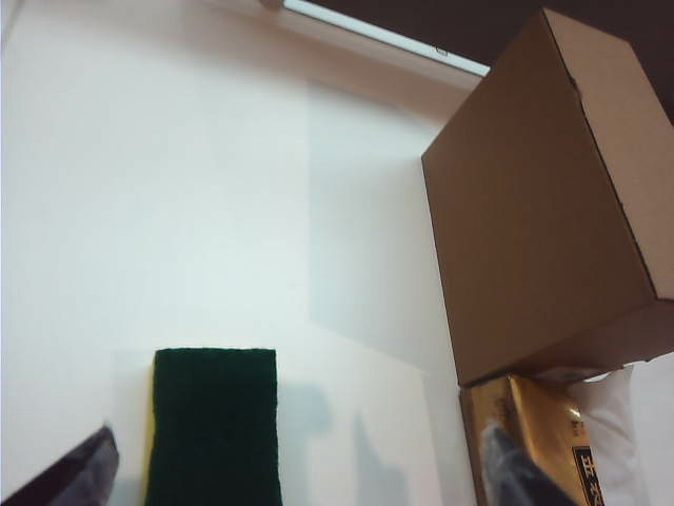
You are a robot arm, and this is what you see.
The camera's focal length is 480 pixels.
Of the spot at <547, 244> and the spot at <646, 37>, the one farther from the camera is the spot at <646, 37>.
When the spot at <243, 466> and the spot at <121, 258> are compared by distance to the camera, the closer is the spot at <243, 466>.
The 3D distance between the spot at <125, 137> and the spot at <583, 478> comes to 389 mm.
